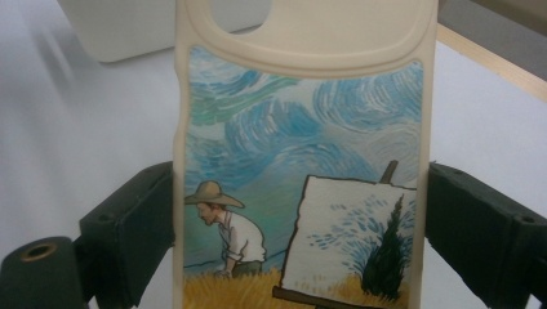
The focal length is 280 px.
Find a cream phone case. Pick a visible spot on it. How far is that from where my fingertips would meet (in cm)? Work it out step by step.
Where the fingertips would meet: at (295, 170), depth ≈ 11.2 cm
Cream phone case: at (299, 161), depth ≈ 8.0 cm
Forward = object depth - fingertip depth = 8.0 - 11.2 = -3.2 cm
Right of the fingertips ≈ -0.1 cm
Down from the fingertips ≈ -0.4 cm
Straight-line distance = √(forward² + right² + down²) = √((-3.2)² + (-0.1)² + (-0.4)²) = 3.2 cm
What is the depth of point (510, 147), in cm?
25.8
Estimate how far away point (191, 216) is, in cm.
8.0
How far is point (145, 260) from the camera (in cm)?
6.6
